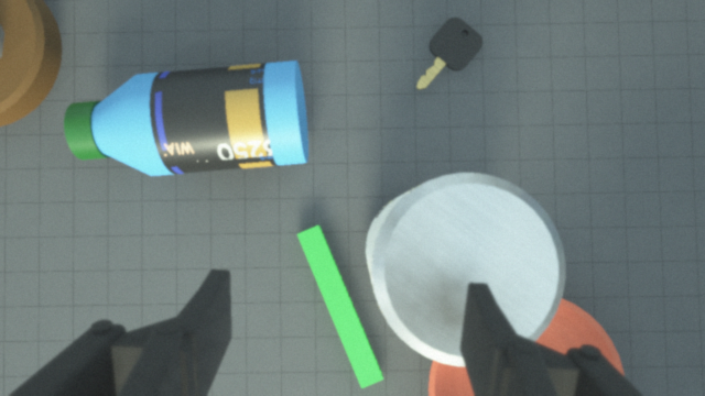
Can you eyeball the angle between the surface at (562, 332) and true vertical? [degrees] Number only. 56
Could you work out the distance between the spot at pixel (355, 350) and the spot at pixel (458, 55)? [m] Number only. 0.176
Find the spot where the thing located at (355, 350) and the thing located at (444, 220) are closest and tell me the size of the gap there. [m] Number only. 0.016
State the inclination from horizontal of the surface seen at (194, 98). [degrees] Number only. 12
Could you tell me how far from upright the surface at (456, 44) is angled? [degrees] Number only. 90
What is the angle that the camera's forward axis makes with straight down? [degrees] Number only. 2
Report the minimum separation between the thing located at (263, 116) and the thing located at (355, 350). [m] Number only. 0.036
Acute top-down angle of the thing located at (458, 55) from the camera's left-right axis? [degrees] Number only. 49
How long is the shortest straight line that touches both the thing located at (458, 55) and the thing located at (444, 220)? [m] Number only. 0.058
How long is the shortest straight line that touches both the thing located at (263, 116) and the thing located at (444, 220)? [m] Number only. 0.046
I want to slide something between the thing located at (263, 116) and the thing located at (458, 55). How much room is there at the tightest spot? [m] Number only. 0.064
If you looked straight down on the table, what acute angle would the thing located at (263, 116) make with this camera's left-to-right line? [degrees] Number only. 5
